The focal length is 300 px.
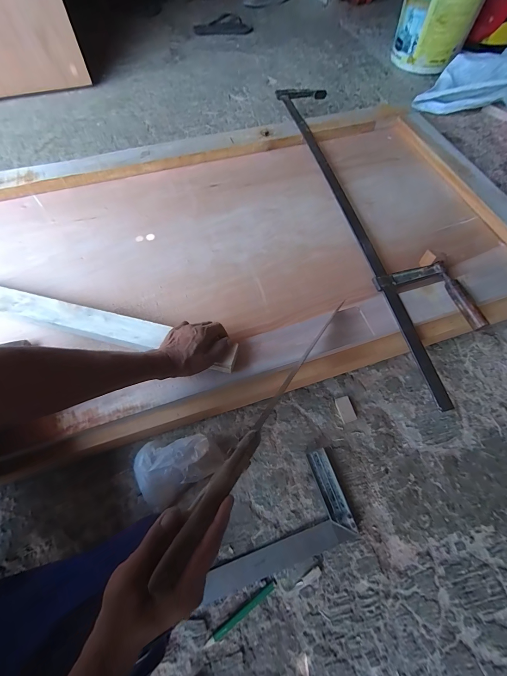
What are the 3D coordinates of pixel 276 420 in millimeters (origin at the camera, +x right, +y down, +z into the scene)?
(47, 170, 614)

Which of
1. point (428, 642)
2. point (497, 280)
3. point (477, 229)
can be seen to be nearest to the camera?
point (428, 642)

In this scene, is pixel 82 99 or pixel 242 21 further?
pixel 242 21

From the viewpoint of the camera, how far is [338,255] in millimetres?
715

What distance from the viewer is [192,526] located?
0.281 m

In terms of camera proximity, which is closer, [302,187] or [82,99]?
[302,187]

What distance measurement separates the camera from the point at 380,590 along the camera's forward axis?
0.501 m

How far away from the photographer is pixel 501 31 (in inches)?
46.97

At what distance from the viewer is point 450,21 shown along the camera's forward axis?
107.9 centimetres

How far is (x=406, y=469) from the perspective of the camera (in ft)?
1.902

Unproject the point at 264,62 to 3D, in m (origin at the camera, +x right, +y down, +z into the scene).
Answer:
(0.045, -1.138, 1.223)

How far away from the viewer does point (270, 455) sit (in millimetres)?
584

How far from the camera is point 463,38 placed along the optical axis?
1.144 meters

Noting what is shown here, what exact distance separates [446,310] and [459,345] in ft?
0.464

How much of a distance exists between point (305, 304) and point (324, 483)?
0.361 meters

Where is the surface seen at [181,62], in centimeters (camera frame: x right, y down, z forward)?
(-29.7, -113.8, 122.3)

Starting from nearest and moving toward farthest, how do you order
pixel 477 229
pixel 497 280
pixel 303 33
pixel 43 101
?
1. pixel 497 280
2. pixel 477 229
3. pixel 43 101
4. pixel 303 33

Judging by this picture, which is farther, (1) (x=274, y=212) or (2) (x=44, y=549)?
(1) (x=274, y=212)

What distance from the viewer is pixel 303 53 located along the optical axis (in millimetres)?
1248

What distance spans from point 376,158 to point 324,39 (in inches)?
36.78

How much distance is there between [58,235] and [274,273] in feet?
1.727

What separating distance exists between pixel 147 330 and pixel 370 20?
1913mm

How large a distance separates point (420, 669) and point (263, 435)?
421 mm
